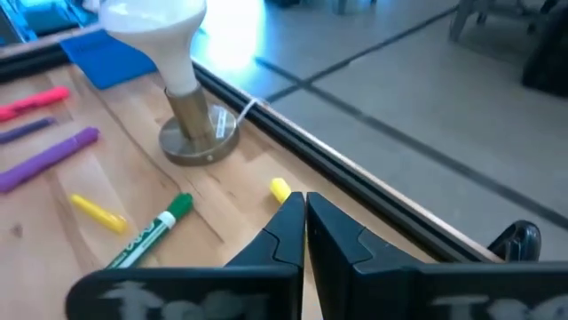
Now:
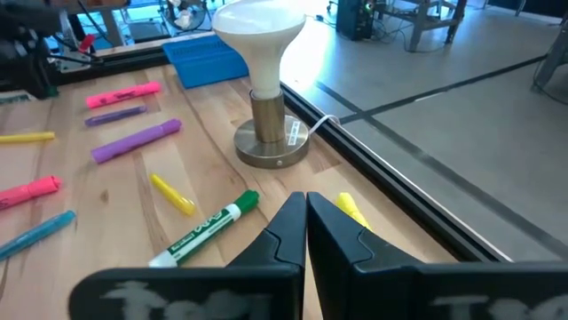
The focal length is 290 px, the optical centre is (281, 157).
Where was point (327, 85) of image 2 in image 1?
[264, 59]
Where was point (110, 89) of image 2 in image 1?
[4, 102]
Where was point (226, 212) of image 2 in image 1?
[159, 222]
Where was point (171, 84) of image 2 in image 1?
[81, 86]
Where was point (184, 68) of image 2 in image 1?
[90, 68]
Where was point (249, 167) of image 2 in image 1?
[180, 167]
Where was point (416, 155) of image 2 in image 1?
[357, 116]
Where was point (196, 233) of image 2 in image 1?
[128, 251]
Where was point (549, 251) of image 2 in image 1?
[474, 183]
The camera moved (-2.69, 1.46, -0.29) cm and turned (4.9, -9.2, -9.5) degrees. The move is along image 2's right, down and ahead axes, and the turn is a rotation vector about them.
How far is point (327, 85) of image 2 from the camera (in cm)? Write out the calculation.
Same point in image 1: (264, 59)
Lens distortion: small
Without the rotation = (264, 59) rotated by (-4.9, 9.2, 9.5) degrees = (324, 88)
Disparity in x = 324 − 327 = -3 px, too small to triangulate
Estimated depth ≈ 246.9 cm
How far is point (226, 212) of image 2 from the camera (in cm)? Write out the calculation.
Same point in image 1: (159, 222)
Lens distortion: small
Without the rotation = (159, 222) rotated by (-4.9, 9.2, 9.5) degrees = (198, 227)
Disparity in x = 198 − 226 = -28 px
Pixels from centre = 198 − 281 = -83 px
Depth = (focal length × move right − pixels from centre × move ahead) ÷ disparity = (290 × (-2.69) − (-83) × (-0.29)) ÷ (-28) = (-780.1 − 24.07) ÷ (-28) = -804.17 ÷ (-28) = 28.7 cm
